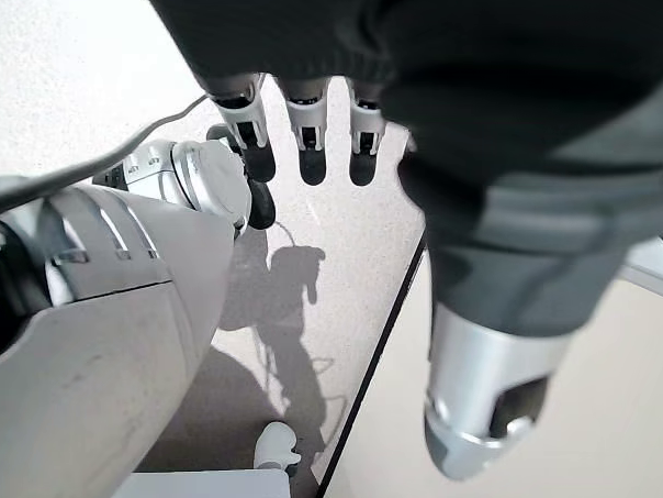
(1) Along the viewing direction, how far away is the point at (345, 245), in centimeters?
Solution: 73.2 centimeters or so.
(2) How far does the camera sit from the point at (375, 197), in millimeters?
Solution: Around 723 millimeters.
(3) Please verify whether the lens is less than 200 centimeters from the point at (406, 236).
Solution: yes
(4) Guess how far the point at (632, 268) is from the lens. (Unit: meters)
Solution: I'd say 0.376 meters.
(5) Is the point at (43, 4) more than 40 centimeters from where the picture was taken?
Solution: yes
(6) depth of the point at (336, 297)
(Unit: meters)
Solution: Around 0.753 meters.
